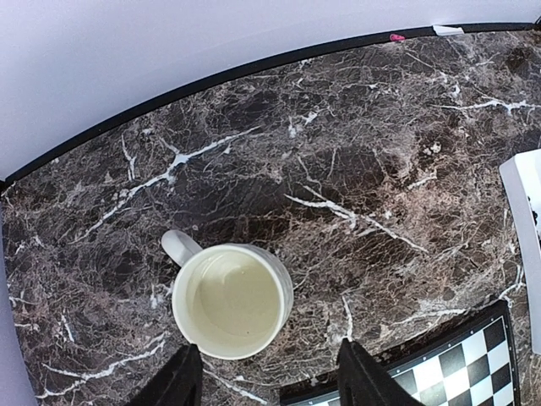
- Which is the far one, the point at column 122, row 367 or the point at column 238, row 45?
(A) the point at column 238, row 45
(B) the point at column 122, row 367
- (A)
- What's the camera depth reading for the point at column 364, row 249?
(A) 523 millimetres
(B) 290 millimetres
- (B)
- When you look at this picture and think about how far things are from the camera, which would you say is nearer, the point at column 105, row 50 or the point at column 461, row 87?
(A) the point at column 105, row 50
(B) the point at column 461, row 87
- (A)
- What's the camera depth reading for the point at column 251, row 370?
(A) 177 millimetres
(B) 274 millimetres
- (B)
